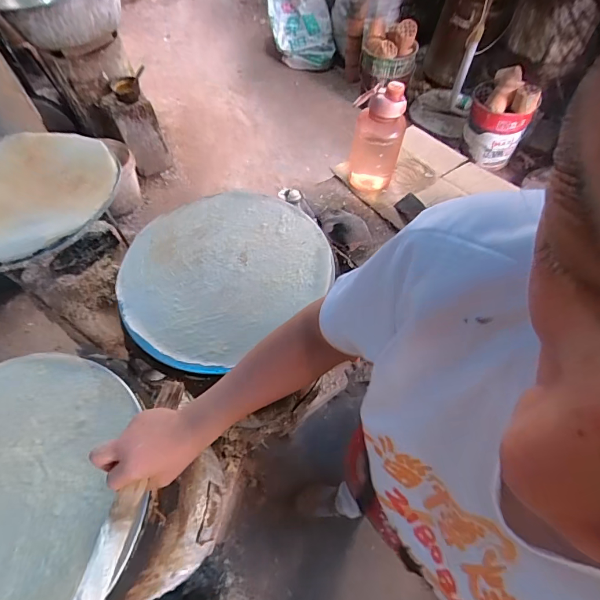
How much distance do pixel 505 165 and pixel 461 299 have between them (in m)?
2.16

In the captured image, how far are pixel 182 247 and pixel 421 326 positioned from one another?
551 millimetres

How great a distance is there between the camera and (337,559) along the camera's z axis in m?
1.18

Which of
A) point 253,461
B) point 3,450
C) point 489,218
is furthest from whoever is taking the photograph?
point 253,461

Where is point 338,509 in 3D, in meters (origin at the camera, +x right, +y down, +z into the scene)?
(0.118, 0.641, 1.156)

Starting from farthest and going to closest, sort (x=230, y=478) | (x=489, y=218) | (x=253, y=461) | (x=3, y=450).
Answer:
(x=253, y=461) > (x=230, y=478) > (x=3, y=450) > (x=489, y=218)

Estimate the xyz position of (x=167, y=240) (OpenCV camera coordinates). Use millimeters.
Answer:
(-249, -112, 706)

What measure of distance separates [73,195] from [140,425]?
0.56 metres

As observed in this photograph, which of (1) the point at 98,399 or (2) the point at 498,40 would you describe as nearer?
(1) the point at 98,399

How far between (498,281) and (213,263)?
53.4 centimetres

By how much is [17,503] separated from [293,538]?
0.95 meters

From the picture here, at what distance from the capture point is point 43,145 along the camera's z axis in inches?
33.95

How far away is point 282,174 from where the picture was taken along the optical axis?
6.772 ft

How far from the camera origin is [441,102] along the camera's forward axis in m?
2.21

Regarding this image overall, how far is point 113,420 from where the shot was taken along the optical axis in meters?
0.52

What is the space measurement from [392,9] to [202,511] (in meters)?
2.53

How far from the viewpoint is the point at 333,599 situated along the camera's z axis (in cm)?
113.3

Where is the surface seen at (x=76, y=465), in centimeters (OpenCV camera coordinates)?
(-28.3, 21.0, 47.9)

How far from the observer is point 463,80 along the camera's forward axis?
2.11m

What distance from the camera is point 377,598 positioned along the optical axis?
44.71 inches

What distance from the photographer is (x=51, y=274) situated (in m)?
0.94

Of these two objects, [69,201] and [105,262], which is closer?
[69,201]

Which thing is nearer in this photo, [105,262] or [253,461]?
[105,262]
